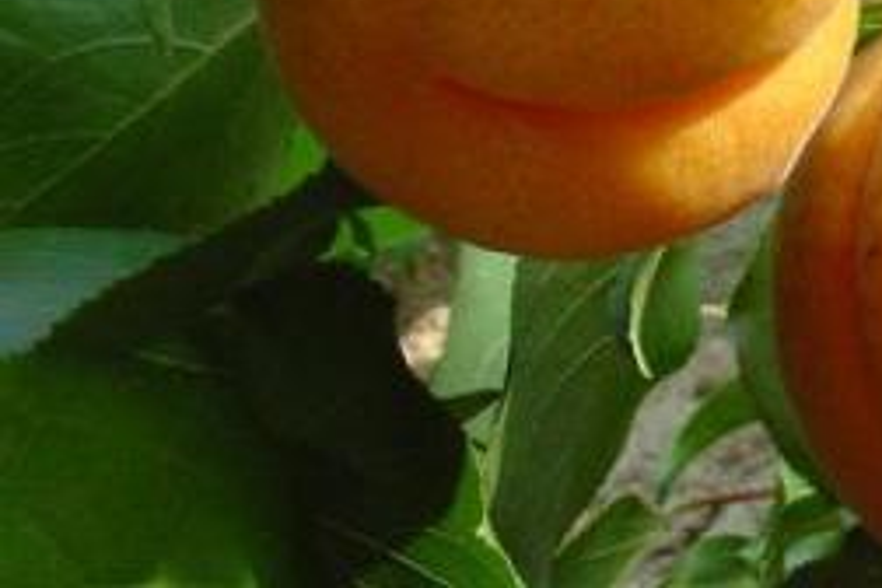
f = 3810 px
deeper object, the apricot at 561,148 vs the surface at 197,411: The surface at 197,411.
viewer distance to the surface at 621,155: 11.9 inches.
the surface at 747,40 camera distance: 11.6 inches.
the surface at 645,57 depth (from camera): 11.4 inches.
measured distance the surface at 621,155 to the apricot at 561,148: 0.2 inches.
